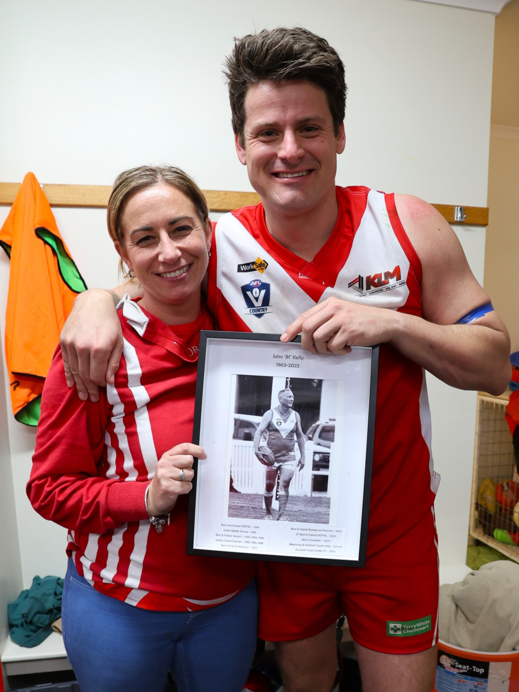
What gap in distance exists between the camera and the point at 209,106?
7.23 feet

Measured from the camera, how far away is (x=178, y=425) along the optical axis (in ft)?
3.38

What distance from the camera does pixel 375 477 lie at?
1.10 meters

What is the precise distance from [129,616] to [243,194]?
5.71ft

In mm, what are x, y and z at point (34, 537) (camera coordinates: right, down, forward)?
(-1003, 855, 2217)

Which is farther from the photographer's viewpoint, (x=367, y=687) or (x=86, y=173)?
(x=86, y=173)

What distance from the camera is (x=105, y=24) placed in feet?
6.89

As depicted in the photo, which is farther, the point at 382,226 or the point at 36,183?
the point at 36,183

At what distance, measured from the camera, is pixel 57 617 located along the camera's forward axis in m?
2.07

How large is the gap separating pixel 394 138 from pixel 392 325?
1.70 metres

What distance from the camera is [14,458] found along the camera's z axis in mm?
2164

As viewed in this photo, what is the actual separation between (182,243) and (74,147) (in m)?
1.41

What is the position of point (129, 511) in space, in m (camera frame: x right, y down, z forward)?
(-0.26, 0.33, 0.98)

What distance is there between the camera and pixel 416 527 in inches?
44.8

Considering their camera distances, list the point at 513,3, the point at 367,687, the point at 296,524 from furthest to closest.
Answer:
the point at 513,3 > the point at 367,687 > the point at 296,524

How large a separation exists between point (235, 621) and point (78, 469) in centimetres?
48

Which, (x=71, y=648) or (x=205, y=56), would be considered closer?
(x=71, y=648)

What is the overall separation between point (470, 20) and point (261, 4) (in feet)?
3.22

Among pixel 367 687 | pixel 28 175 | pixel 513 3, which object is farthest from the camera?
pixel 513 3

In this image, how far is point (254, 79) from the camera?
1.05m

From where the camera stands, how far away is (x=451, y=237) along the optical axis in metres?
1.11

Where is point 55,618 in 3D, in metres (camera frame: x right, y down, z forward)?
(-0.85, 1.13, 2.06)

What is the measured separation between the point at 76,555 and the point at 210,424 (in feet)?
1.47
